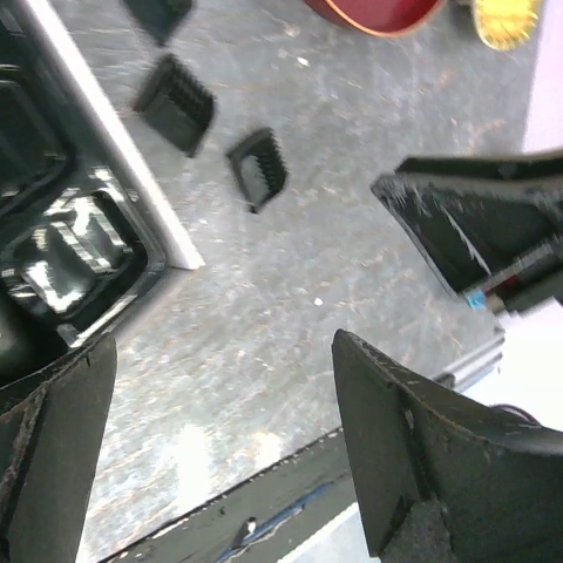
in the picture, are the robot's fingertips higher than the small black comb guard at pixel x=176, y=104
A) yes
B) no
B

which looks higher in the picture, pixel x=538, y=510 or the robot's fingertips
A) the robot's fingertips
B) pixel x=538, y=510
A

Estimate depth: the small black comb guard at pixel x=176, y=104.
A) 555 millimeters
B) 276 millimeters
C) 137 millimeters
B

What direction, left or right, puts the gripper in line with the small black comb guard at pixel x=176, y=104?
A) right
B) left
B

